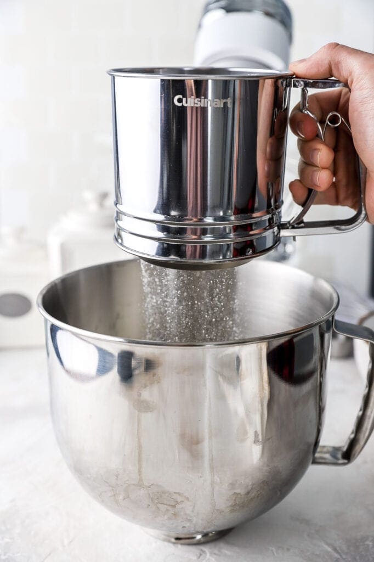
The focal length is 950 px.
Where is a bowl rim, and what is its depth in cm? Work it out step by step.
Location: (186, 344)
Edges: (40, 313), (330, 318)
Size in the image = √((330 - 40)² + (318 - 313)²) = 290 px
Real size ≈ 21.1 cm
Distance from the camera = focal length × real size / size in the image = 950 × 21.1 / 290 = 69.1 cm
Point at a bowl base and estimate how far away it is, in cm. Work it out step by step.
Location: (188, 537)
Edges: (143, 529), (232, 529)
Size in the image = 232 - 143 = 89 px
Real size ≈ 7.4 cm
Distance from the camera = focal length × real size / size in the image = 950 × 7.4 / 89 = 79.0 cm
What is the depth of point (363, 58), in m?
0.79
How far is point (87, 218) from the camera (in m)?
1.16
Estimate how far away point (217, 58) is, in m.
0.97
